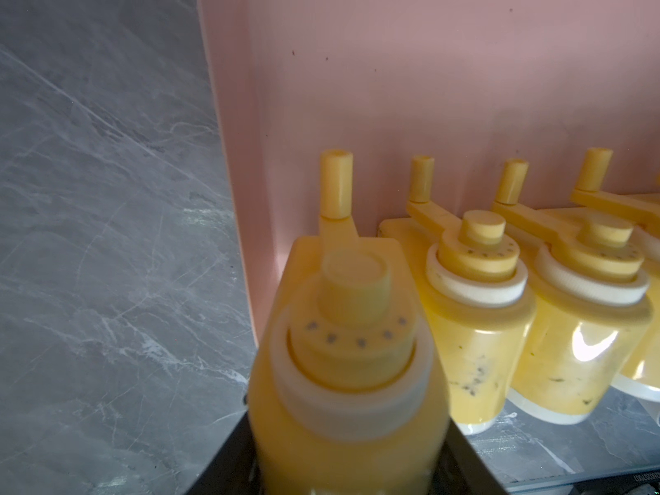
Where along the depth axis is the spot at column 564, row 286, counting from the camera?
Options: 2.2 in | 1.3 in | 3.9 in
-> 3.9 in
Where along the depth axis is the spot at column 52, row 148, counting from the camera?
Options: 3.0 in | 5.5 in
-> 5.5 in
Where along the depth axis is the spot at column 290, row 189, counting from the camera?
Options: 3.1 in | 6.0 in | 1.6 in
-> 6.0 in
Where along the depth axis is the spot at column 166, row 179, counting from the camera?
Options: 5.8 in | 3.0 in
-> 5.8 in
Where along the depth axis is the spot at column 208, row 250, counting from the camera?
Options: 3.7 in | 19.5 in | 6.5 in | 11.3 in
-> 6.5 in
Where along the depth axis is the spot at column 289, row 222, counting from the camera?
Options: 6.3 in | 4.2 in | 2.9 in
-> 6.3 in
